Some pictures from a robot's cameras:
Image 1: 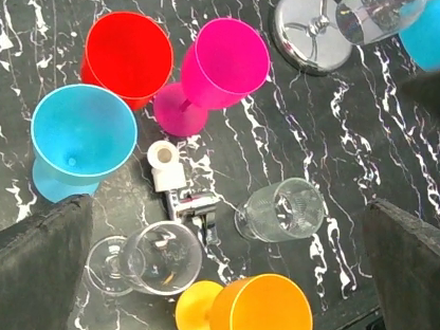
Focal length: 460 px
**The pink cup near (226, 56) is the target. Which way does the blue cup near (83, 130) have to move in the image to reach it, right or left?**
right

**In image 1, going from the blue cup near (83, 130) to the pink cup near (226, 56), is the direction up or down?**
up

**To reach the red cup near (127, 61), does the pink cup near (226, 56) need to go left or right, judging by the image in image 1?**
left

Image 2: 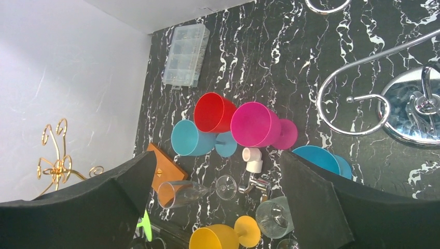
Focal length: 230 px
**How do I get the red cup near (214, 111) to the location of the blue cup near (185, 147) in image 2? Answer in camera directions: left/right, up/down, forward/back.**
2.7 inches to the left, 3.4 inches down, 0.7 inches forward

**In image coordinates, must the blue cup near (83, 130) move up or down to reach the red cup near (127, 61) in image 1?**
up

